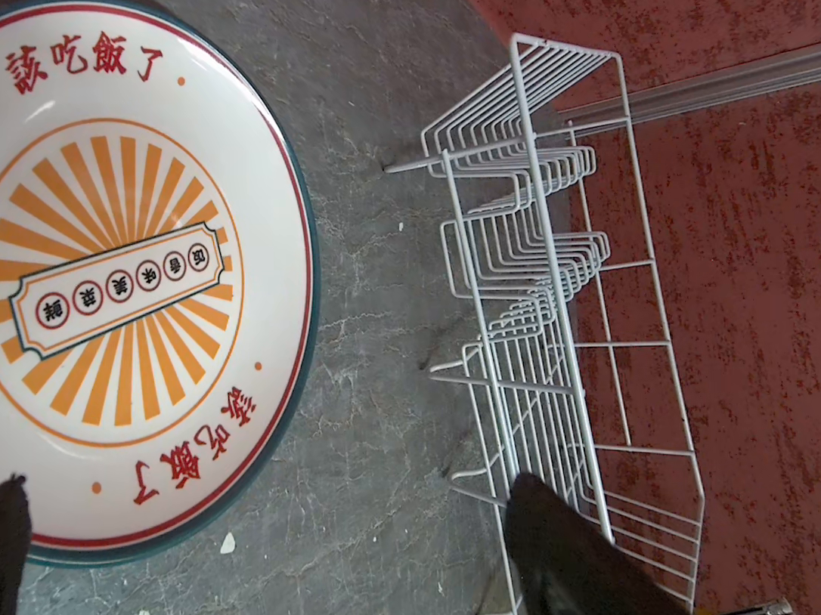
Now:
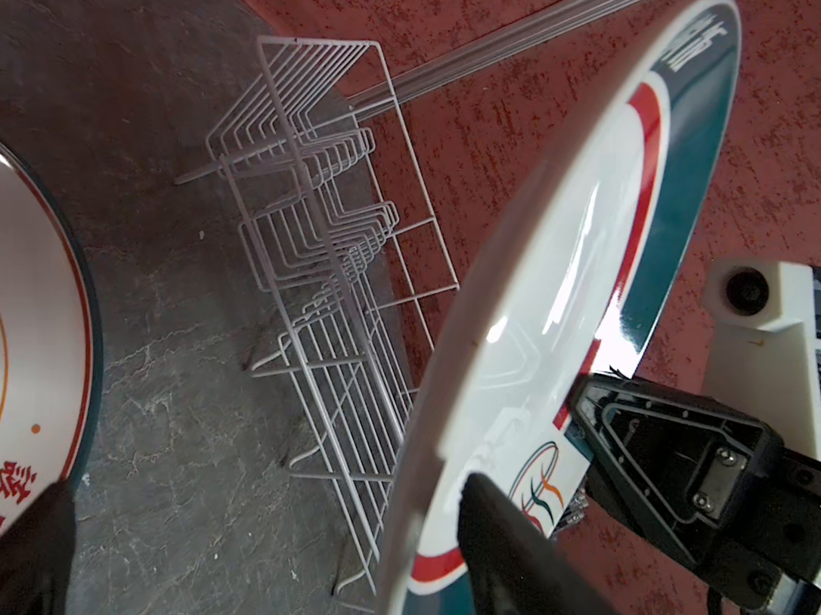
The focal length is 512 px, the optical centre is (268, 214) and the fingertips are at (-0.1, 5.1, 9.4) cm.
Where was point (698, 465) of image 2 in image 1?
out of view
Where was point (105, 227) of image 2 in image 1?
[323, 201]
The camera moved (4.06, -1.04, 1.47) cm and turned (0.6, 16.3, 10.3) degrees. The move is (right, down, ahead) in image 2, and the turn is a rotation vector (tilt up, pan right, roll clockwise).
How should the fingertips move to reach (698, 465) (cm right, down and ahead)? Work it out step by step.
In image 1: out of view, so can't triangulate
Estimated depth ≈ 21.9 cm
Right of the camera ≈ 18.5 cm
Down from the camera ≈ 10.1 cm
Offset = (right, down, depth) - fingertips = (18.5, 10.1, 21.9) - (-0.1, 5.1, 9.4) = (18.6, 5.0, 12.5) cm
Between the fingers? no
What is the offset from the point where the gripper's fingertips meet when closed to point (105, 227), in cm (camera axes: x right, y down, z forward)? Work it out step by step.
In image 1: (323, 201)
Lens distortion: small
With the camera's turn undone = (323, 201) rotated by (-0.6, -16.3, -10.3) degrees = (174, 210)
Disparity in x = 174 - 105 = 69 px
Pixels from centre = 174 - 268 = -94 px
Depth = (focal length * move right - pixels from centre * move ahead) / disparity = (512 * 4.06 - (-94) * 1.47) / 69 = (2078.72 - (-138.18)) / 69 = 2216.9 / 69 = 32.1 cm
Right of the camera = (x - centre x) * depth / focal length = (105 - 268) * 32.1 / 512 = -10.2 cm
Down from the camera = (y - centre y) * depth / focal length = (227 - 214) * 32.1 / 512 = 0.8 cm
Offset = (right, down, depth) - fingertips = (-10.2, 0.8, 32.1) - (-0.1, 5.1, 9.4) = (-10.1, -4.3, 22.7) cm
Between the fingers? no
